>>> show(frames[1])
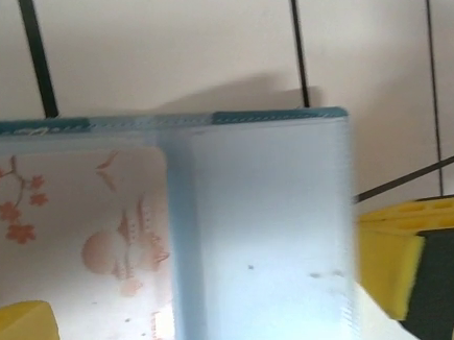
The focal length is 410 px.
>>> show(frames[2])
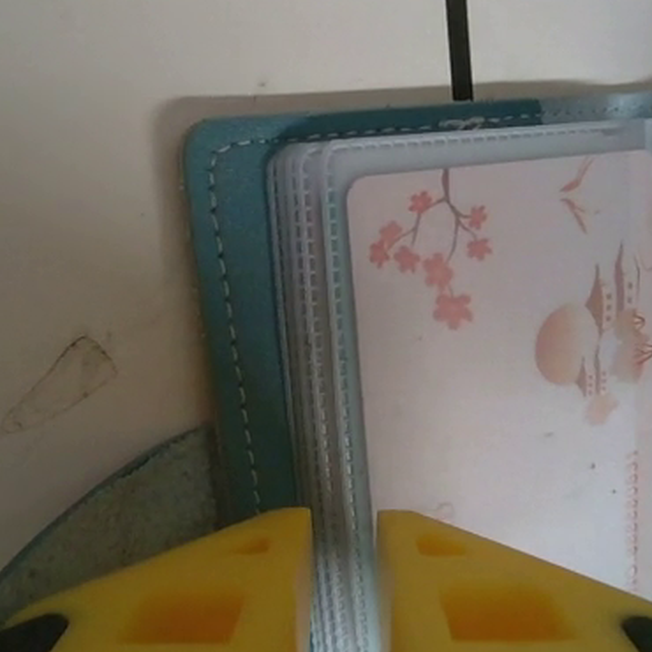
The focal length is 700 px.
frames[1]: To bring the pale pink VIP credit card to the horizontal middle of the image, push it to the right.
